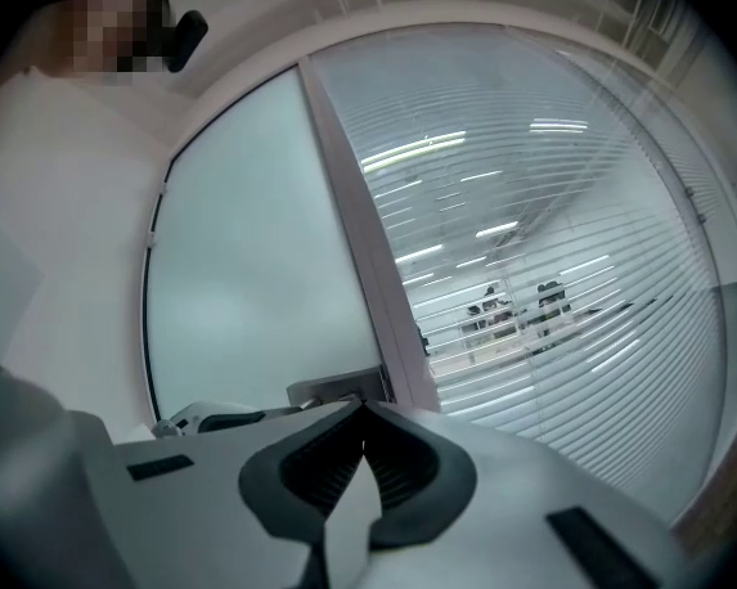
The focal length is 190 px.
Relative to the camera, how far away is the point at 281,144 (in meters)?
0.450

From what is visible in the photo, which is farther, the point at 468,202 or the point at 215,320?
the point at 215,320

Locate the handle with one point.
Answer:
(336, 389)

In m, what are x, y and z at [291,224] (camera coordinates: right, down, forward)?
(-0.161, -0.148, 0.382)

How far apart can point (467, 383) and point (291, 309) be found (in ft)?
1.049

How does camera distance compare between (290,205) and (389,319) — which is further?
(290,205)

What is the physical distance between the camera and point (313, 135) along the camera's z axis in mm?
417

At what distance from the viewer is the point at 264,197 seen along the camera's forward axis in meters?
0.423

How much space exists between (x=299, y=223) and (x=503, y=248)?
37.6 centimetres

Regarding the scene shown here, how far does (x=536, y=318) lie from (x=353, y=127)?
0.525 m

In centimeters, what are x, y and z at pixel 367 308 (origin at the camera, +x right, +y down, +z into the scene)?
(-0.2, 2.2, 30.9)

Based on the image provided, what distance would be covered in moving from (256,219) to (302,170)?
0.524 ft

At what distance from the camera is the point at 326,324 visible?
0.325m

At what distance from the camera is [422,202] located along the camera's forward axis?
1.000ft

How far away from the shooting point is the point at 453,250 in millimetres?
281

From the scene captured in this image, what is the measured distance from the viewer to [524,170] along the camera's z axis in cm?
27.3

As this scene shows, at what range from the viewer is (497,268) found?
0.262 meters
